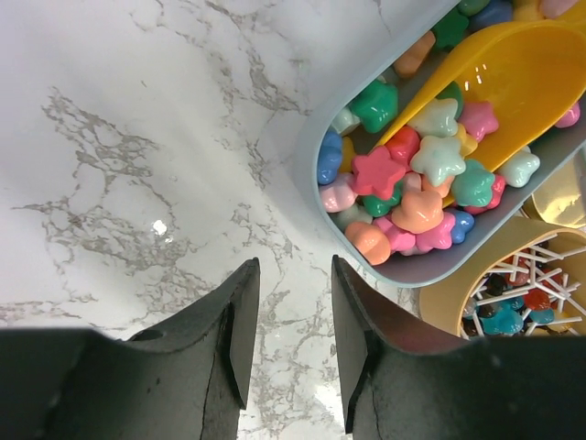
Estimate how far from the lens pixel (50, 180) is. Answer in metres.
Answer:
0.16m
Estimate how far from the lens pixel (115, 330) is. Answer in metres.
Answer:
0.19m
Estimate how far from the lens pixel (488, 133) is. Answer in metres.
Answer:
0.19m
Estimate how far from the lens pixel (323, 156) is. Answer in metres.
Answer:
0.16m
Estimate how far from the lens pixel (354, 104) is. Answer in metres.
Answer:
0.16m
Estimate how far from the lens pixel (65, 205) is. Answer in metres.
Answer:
0.17m
